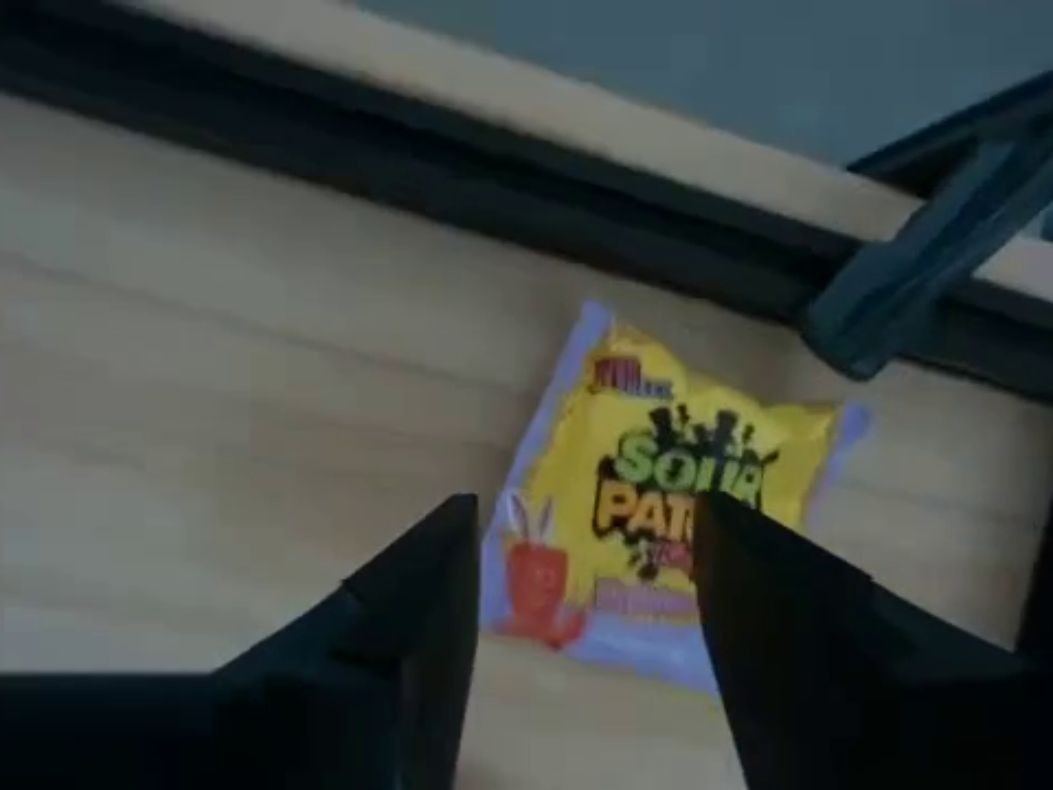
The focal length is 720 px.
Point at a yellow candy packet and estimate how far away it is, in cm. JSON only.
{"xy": [643, 437], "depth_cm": 15.7}
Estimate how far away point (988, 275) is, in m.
0.175
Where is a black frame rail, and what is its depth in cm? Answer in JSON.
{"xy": [93, 58], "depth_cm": 14.0}
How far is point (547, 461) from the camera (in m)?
0.156
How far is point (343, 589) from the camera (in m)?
0.074
